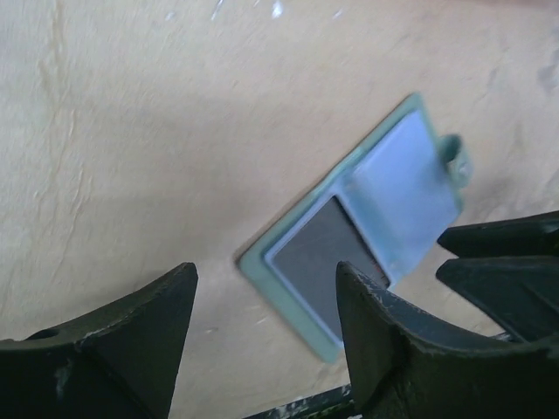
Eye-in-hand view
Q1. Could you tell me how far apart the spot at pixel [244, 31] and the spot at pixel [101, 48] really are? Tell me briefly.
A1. Roughly 6.4 cm in a straight line.

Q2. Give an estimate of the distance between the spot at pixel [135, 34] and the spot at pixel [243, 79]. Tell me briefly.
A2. Roughly 5.0 cm.

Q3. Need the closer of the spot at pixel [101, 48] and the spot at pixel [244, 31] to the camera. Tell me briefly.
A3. Closer: the spot at pixel [101, 48]

